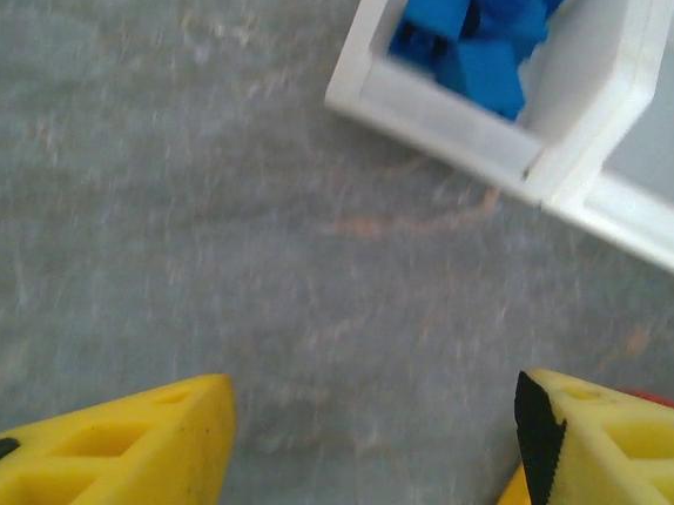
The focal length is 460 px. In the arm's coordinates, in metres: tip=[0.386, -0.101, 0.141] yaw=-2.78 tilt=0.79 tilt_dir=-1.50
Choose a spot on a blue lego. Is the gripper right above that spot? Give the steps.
Blue lego: pixel (478, 69)
Spot straight below the gripper: (301, 379)
Offset right in the image ≈ 0.082 m
Offset up in the image ≈ 0.151 m
Image right, in the arm's axes = (cos(yaw), sin(yaw)) = (cos(-2.78), sin(-2.78)) = (-0.935, -0.354)
Image up, in the arm's axes = (-sin(yaw), cos(yaw)) = (0.354, -0.935)
Move = offset right × image right + offset up × image up = 0.082 × (-0.935, -0.354) + 0.151 × (0.354, -0.935) = (-0.023, -0.170) m
Goal = tip + move = (0.386, -0.101) + (-0.023, -0.170) = (0.363, -0.271) m
Distance to move = √((-0.023)² + (-0.170)²) = 0.172 m
Lined up (within 0.02 m)? 0.172 ≥ 0.02, so no
